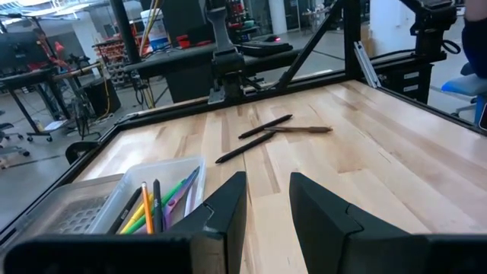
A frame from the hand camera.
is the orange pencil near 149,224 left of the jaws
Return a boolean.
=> True
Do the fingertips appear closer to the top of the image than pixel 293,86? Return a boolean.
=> False
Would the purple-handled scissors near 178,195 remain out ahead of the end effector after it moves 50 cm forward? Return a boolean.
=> False
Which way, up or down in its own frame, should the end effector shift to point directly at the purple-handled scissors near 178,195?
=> Down
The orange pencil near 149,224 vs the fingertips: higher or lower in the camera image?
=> Lower
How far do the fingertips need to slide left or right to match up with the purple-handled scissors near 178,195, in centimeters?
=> Left 11.5 cm
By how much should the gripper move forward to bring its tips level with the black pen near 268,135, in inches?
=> 15.4 in
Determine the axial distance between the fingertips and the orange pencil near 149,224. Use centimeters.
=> 15.9 cm
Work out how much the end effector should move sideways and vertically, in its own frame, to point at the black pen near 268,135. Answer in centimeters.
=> Right 3.5 cm and down 11.3 cm
